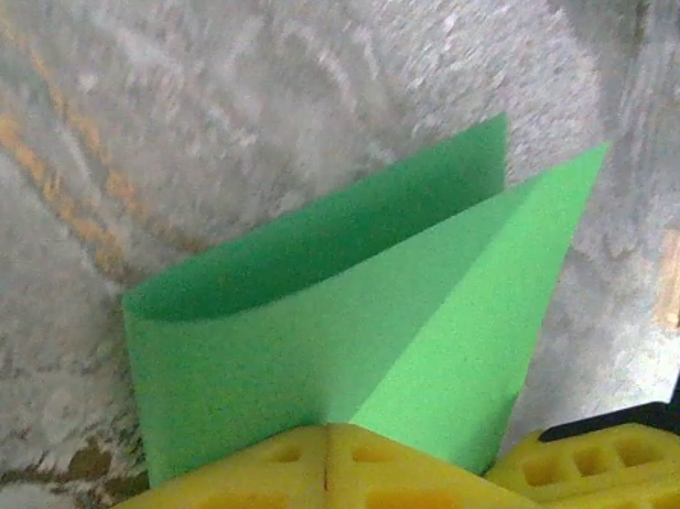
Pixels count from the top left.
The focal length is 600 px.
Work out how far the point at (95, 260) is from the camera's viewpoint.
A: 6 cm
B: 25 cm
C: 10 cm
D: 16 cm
A
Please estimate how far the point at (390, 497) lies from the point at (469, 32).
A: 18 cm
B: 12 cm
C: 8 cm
C
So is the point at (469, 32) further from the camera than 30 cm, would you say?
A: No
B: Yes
A
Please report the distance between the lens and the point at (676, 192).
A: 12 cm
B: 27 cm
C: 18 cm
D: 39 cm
B
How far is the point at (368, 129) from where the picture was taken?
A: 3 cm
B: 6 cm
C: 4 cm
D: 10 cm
D
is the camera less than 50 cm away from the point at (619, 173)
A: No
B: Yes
B
